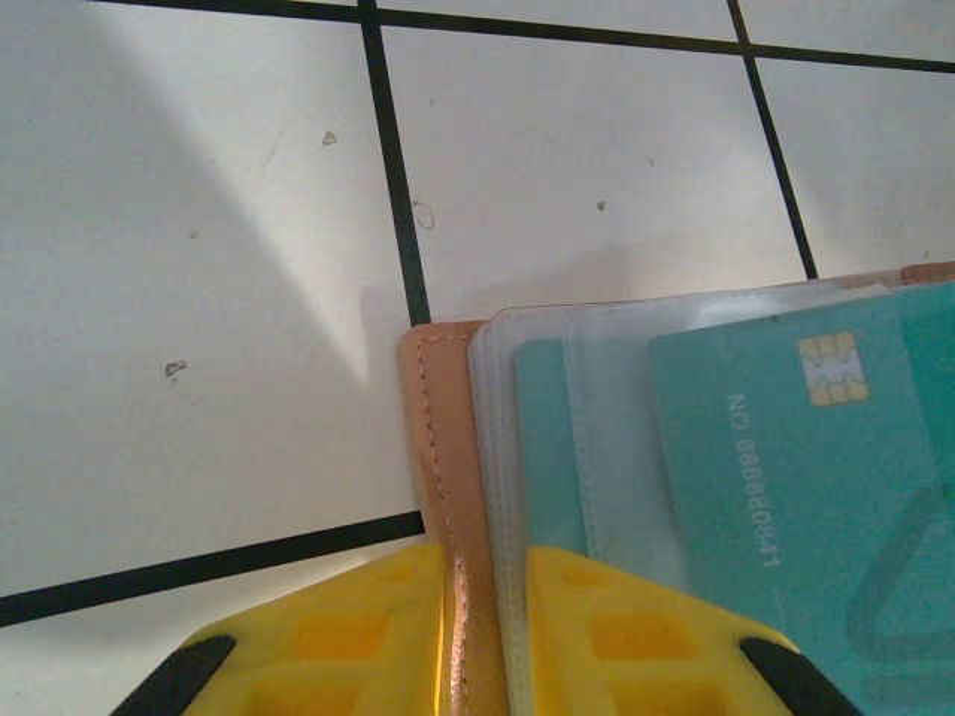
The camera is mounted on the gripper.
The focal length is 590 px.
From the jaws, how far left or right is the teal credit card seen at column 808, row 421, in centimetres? right 5.2 centimetres
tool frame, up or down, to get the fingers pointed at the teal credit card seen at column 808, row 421 up
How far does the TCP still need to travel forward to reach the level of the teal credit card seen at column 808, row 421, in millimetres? 12 millimetres
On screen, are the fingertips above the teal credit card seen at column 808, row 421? no
